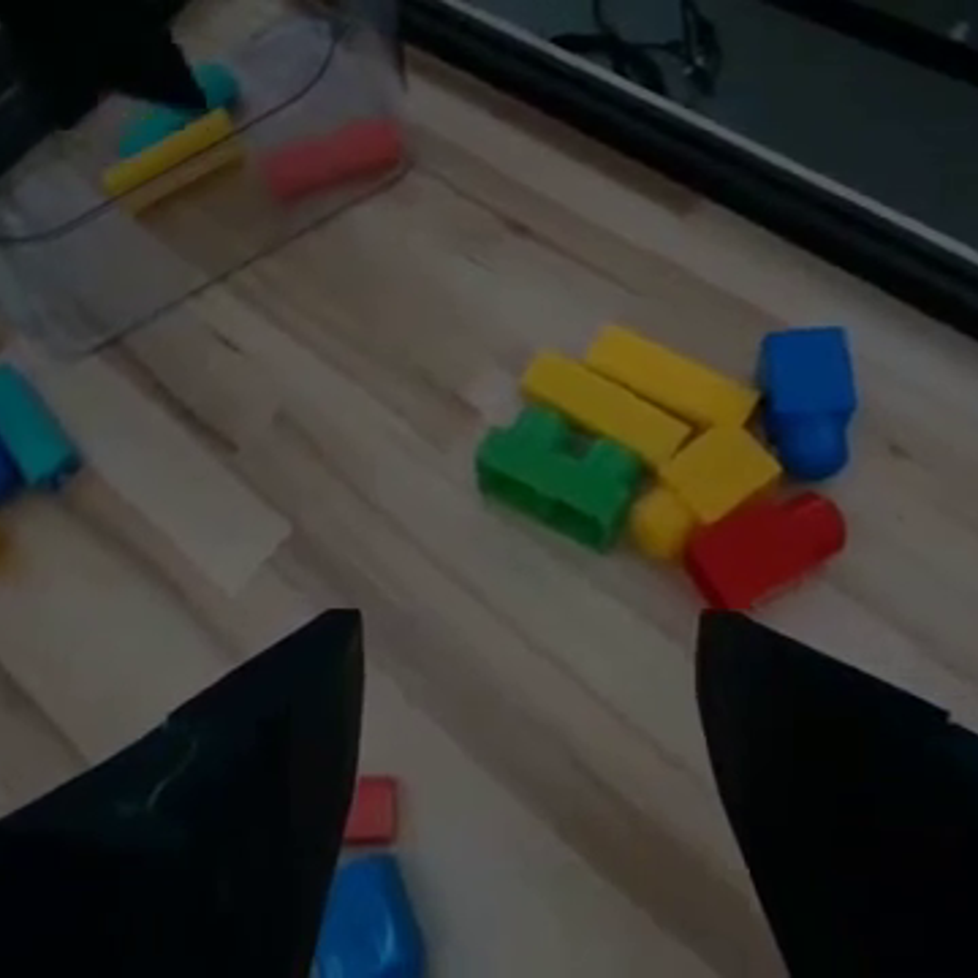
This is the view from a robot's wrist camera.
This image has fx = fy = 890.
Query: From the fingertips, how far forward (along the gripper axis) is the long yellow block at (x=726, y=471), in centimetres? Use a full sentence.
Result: Depth-wise, along the approach, the long yellow block at (x=726, y=471) lies in front of the fingers by 23.6 centimetres.
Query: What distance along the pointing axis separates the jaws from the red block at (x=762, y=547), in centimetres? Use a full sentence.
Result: The remaining forward travel before the fingers are even with the red block at (x=762, y=547) is 21.3 centimetres.
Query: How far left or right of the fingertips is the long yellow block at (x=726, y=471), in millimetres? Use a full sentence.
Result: The side offset from the fingertips to the long yellow block at (x=726, y=471) works out to 97 millimetres to the right.
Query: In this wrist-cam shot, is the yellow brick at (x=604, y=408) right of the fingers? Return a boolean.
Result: True
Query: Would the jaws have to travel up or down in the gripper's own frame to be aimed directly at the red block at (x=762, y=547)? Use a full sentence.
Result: For pointing at the red block at (x=762, y=547), the required vertical shift in the gripper's own frame is down.
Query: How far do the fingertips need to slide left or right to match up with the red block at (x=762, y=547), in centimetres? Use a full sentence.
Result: Laterally, the red block at (x=762, y=547) lies away from the gripper tips by 10.6 centimetres to the right.
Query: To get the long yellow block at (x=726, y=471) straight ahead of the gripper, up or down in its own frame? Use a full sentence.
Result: In the end effector's frame, the vertical direction toward the long yellow block at (x=726, y=471) is down.
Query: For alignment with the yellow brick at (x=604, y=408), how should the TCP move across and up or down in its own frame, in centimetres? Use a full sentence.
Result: The in-plane displacement from the gripper axis to the yellow brick at (x=604, y=408) amounts to 5.4 centimetres to the right and 4.4 centimetres down.
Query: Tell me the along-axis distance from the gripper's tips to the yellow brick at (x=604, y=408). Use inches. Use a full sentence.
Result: Only counting the approach direction, the yellow brick at (x=604, y=408) is forward of the fingertip plane by 10.9 inches.
